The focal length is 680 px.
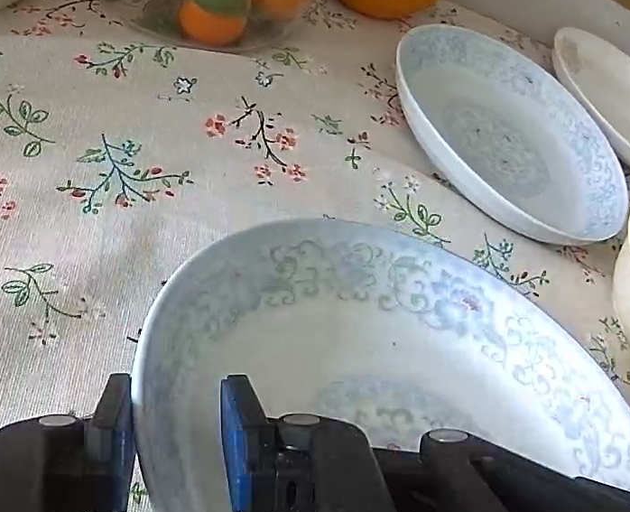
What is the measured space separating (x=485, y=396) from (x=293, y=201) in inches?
5.31

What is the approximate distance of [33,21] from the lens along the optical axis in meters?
0.312

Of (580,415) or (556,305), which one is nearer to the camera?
(580,415)

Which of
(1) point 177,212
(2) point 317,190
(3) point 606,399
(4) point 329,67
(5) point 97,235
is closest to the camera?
(3) point 606,399

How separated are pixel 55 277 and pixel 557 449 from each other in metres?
0.186

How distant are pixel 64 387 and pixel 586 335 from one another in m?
0.266

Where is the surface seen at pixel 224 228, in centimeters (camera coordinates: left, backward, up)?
(3.8, -28.2, 1.2)

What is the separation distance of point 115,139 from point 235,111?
0.201 feet

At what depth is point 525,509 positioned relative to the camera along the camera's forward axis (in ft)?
0.286

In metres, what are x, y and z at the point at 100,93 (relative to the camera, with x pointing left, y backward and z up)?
(0.098, -0.295, 0.076)

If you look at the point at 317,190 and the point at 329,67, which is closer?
the point at 317,190

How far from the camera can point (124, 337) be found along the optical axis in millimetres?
237

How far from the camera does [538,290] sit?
349 mm

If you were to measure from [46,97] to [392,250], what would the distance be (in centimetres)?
17.2

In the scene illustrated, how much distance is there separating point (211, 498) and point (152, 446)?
0.021 m

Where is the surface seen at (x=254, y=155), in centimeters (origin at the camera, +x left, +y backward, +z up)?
(2.8, -31.6, 4.7)

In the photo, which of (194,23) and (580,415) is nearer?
(580,415)

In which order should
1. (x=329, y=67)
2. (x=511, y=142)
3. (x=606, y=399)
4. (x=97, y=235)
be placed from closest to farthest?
(x=606, y=399)
(x=97, y=235)
(x=329, y=67)
(x=511, y=142)

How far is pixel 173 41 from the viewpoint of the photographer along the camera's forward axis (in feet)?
1.108

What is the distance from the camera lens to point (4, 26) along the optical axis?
0.989ft

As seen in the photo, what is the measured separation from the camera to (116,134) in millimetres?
288

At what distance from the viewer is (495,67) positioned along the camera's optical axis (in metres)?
0.449

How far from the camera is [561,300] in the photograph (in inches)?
13.88
